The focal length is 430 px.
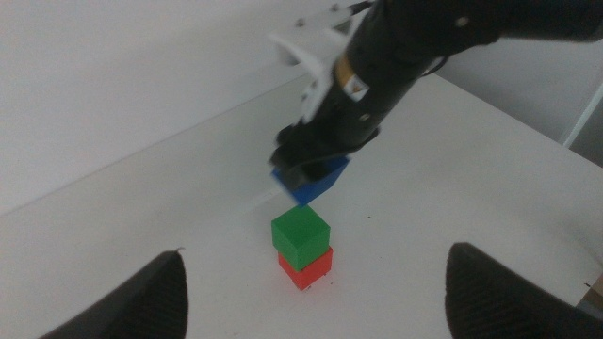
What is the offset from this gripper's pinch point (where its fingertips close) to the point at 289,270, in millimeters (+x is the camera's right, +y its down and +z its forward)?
(-19, 99, 428)

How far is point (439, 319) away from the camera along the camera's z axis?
52.6 centimetres

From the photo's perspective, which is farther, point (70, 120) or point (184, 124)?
point (184, 124)

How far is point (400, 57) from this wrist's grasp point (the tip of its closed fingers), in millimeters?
177

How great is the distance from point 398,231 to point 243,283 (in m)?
0.231

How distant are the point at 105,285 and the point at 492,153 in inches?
24.74

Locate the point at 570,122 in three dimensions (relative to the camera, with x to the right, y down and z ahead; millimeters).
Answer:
(533, -93, 849)

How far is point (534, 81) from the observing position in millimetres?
868

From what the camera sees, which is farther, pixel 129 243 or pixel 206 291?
pixel 129 243

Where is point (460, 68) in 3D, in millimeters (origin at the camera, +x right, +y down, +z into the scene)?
(368, -235, 991)

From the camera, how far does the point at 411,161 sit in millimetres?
713

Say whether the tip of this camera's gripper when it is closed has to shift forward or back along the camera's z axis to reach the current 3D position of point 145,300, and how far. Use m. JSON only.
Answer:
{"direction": "back", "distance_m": 0.027}

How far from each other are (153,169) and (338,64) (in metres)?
0.505

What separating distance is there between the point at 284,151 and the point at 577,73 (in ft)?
2.323

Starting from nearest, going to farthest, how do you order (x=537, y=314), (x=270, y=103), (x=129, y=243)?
1. (x=537, y=314)
2. (x=129, y=243)
3. (x=270, y=103)

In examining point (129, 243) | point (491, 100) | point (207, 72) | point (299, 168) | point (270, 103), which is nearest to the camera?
point (299, 168)

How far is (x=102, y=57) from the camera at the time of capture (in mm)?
604

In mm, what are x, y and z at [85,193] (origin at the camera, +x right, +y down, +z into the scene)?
(-336, 37, 669)

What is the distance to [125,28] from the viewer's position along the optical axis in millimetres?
603

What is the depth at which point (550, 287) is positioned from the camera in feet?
1.822

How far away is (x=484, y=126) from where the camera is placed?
0.772 meters

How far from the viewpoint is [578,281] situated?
0.562 meters

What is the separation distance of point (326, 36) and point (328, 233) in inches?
10.50

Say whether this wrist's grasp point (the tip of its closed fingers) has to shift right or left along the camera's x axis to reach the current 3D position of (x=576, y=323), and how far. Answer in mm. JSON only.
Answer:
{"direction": "right", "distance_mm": 45}

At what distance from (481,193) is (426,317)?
0.236 meters

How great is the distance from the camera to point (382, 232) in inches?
24.25

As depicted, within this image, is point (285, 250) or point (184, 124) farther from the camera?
point (184, 124)
